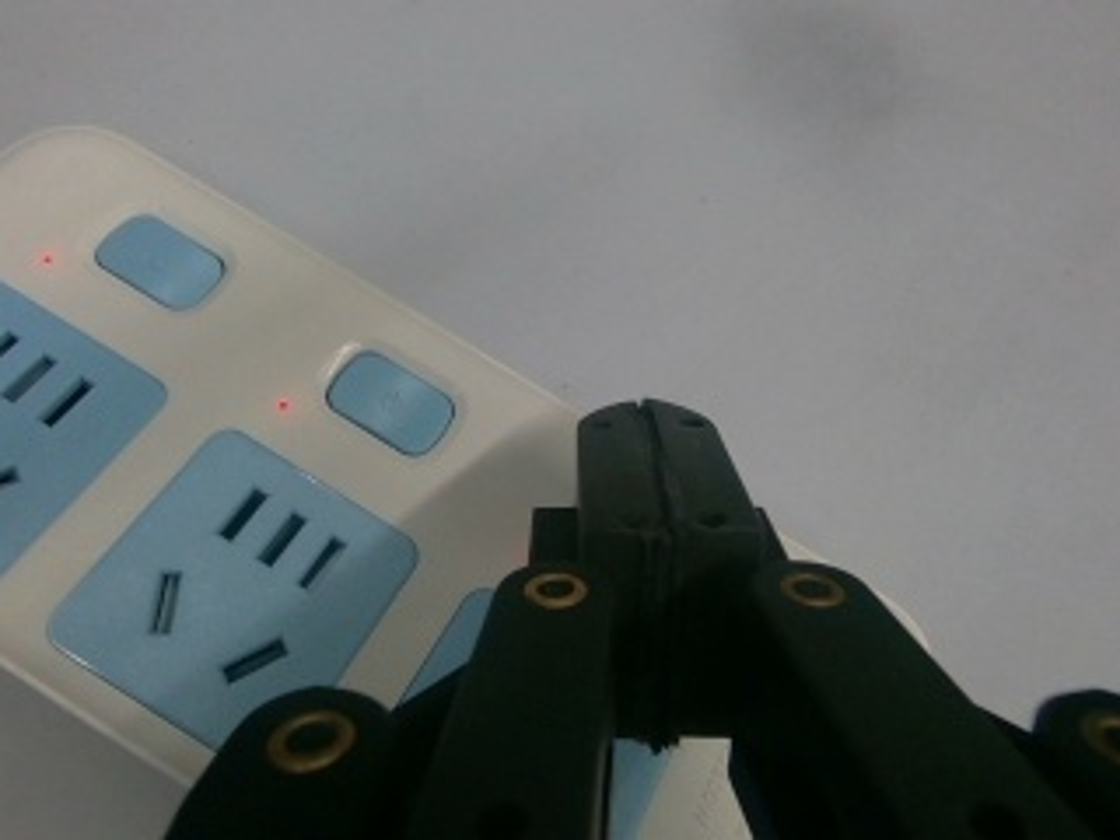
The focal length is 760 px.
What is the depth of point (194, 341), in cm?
11.0
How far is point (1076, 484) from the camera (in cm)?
16.6
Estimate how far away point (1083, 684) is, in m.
0.147
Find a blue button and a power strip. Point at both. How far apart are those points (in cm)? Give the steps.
Blue button: pixel (152, 253), depth ≈ 11.5 cm
Power strip: pixel (190, 474), depth ≈ 10.3 cm
Gap across the image ≈ 3.5 cm
Depth gap = 11.5 - 10.3 = 1.2 cm
Straight-line distance = sqrt(gap across the image^2 + depth gap^2) = sqrt(3.5^2 + 1.2^2) = 3.7 cm
